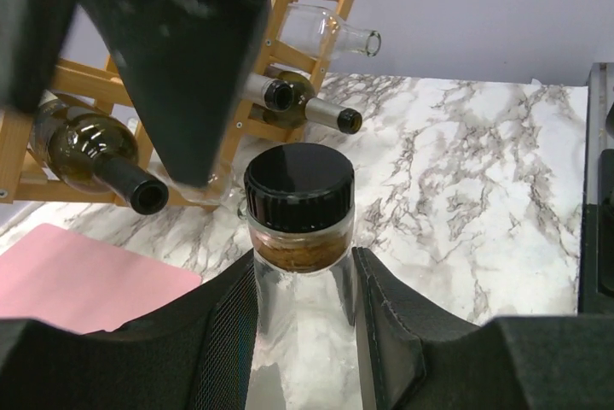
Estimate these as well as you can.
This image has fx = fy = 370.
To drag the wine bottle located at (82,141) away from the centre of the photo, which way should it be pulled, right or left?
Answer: Left.
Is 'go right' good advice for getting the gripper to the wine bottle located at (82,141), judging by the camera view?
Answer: No.
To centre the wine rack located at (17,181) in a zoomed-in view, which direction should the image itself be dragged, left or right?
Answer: Right.
